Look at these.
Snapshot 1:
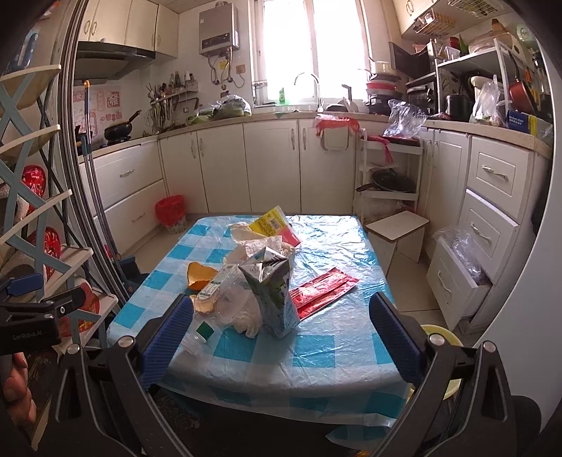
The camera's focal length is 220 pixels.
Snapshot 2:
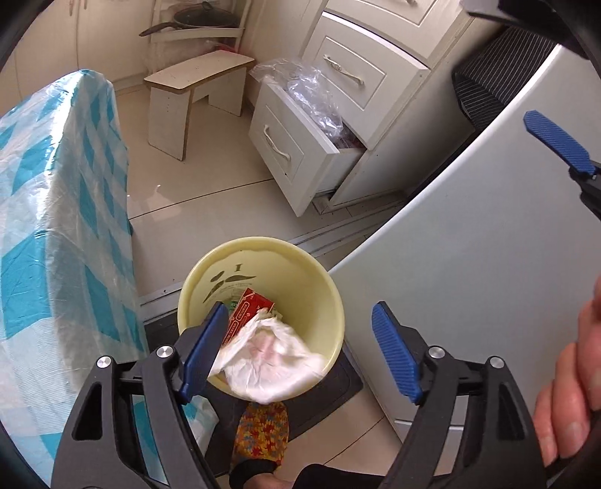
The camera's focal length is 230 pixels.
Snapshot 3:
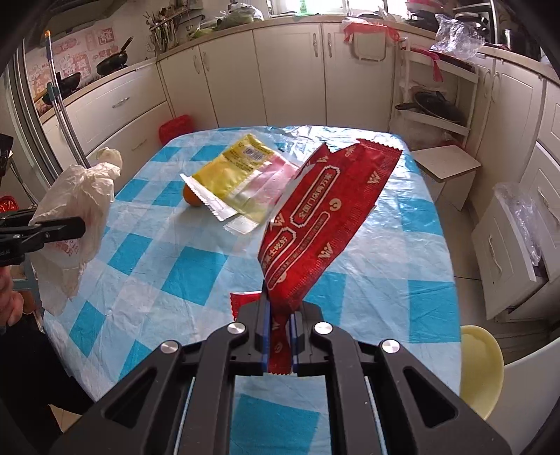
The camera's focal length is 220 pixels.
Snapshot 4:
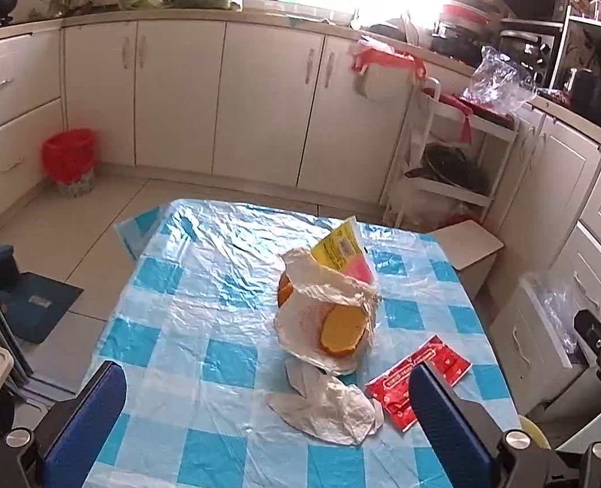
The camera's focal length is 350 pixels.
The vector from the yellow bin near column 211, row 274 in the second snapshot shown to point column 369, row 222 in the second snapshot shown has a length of 0.6 metres.
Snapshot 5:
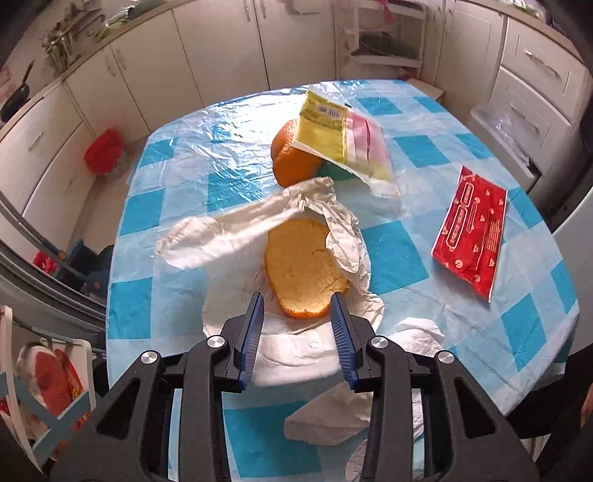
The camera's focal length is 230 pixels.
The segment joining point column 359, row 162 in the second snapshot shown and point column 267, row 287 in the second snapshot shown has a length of 0.3 metres.
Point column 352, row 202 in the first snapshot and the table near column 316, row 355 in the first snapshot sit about 1.3 metres from each other.
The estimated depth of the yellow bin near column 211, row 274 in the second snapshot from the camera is 0.3 metres.
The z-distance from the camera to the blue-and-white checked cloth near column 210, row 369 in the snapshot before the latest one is 0.3 metres.
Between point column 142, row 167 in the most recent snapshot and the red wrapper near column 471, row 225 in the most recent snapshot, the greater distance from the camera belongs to point column 142, row 167 in the most recent snapshot.
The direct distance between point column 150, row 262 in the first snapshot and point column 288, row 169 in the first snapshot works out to 1.1 metres.
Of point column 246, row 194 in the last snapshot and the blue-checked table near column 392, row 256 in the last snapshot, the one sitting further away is point column 246, row 194 in the last snapshot.
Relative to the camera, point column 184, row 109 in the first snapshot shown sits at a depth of 1.6 metres.
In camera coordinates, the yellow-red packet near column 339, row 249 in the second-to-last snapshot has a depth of 0.5 metres.
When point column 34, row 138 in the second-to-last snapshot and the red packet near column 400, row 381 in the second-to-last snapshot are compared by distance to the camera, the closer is the red packet near column 400, row 381 in the second-to-last snapshot.
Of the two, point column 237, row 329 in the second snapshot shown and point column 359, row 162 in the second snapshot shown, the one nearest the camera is point column 237, row 329 in the second snapshot shown.
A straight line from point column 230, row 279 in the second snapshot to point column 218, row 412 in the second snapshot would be 0.3 metres long.
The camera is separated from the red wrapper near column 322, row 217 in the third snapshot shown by 0.1 metres.
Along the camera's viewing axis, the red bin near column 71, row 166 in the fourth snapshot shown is 1.2 metres out.
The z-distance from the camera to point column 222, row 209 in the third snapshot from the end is 0.2 metres.
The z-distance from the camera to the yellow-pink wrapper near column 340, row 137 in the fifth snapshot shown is 0.2 metres.
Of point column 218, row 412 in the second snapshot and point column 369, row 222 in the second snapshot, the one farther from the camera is point column 369, row 222 in the second snapshot.
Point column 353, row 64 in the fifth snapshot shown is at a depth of 0.8 metres.
